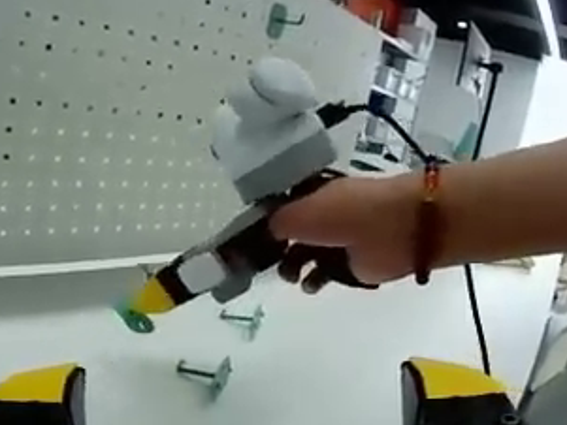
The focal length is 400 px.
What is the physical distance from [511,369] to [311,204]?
0.405 meters

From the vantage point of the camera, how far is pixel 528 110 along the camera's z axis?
472.0 cm

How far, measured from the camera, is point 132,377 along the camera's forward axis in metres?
0.282

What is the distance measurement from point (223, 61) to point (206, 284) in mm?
277

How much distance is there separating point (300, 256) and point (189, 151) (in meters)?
0.226

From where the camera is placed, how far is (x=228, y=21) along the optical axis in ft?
1.310

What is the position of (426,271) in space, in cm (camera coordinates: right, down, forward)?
(8.0, 3.4, 21.1)

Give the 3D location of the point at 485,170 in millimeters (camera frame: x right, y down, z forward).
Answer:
(109, -21, 194)

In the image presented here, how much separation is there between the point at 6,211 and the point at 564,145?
438 mm

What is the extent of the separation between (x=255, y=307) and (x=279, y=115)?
0.270 meters

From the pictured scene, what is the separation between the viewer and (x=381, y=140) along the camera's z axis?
15.248 feet

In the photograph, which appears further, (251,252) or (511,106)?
(511,106)

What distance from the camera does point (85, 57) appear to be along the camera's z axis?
30.8 cm

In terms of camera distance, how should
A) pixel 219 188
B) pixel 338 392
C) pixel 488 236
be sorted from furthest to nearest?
pixel 219 188 → pixel 338 392 → pixel 488 236

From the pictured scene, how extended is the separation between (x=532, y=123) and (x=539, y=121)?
12.1 cm

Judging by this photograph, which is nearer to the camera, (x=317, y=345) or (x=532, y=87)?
(x=317, y=345)

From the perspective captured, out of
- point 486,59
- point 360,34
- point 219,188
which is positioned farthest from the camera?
point 486,59

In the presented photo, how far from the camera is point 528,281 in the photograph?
0.782 metres

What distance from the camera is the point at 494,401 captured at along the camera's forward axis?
0.083 metres

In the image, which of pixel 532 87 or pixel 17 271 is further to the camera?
pixel 532 87

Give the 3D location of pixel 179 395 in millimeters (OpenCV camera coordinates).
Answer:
(-77, 145, 280)

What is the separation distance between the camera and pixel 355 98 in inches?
24.21

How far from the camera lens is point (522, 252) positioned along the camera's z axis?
19.4cm
